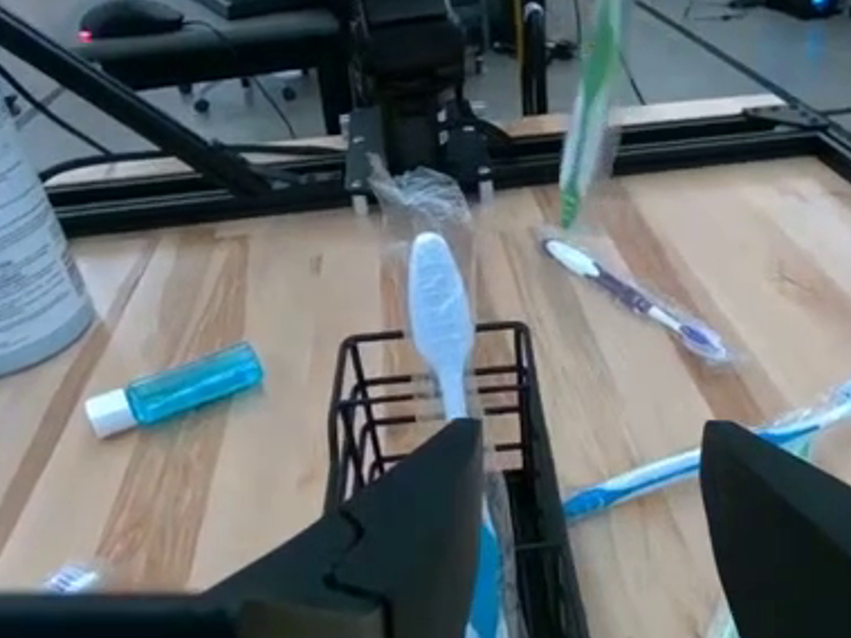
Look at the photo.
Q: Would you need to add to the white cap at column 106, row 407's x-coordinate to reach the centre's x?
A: yes
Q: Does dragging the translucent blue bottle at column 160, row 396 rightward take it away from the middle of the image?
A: no
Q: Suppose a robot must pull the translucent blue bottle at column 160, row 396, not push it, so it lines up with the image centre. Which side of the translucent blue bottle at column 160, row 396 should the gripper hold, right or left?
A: right
